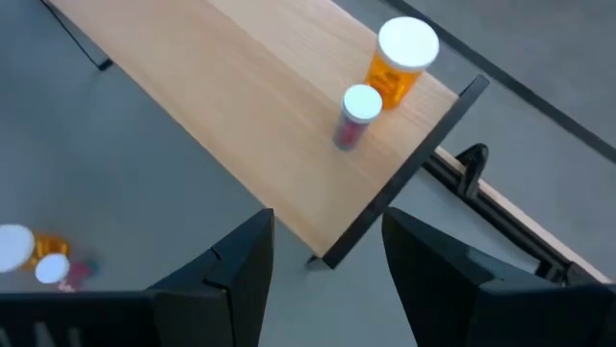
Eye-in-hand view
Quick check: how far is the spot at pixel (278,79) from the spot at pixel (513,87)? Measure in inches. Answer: 64.0 in
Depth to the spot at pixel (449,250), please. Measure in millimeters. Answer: 74 mm
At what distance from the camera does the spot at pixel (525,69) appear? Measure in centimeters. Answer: 154.0 cm
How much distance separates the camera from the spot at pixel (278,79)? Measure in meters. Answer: 0.282 m
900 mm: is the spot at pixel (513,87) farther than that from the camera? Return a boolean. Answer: True
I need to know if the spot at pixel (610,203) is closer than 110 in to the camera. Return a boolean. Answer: True
